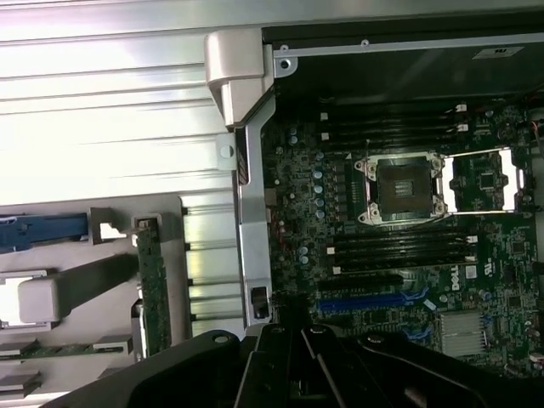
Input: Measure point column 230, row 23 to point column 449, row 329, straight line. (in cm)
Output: They're about 40.7 cm apart.
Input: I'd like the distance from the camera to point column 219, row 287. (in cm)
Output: That's 37.2 cm.
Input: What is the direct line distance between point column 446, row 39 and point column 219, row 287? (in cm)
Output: It's about 30.4 cm.
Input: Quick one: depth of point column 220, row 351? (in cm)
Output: Approximately 9.5 cm.
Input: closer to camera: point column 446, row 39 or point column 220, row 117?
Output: Point column 446, row 39 is closer.
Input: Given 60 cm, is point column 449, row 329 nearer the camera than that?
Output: yes
